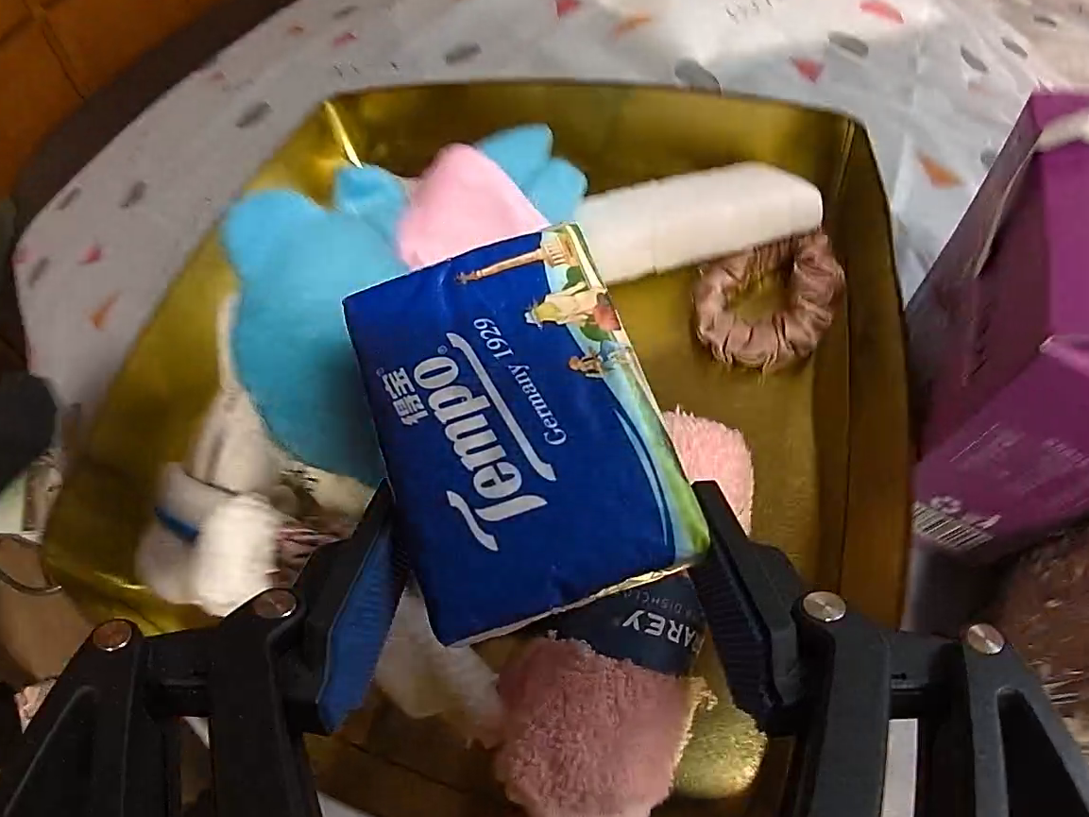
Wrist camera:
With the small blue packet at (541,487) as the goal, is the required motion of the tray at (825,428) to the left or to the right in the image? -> left
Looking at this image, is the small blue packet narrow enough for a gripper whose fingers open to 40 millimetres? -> no
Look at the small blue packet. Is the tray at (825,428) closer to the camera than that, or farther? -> farther
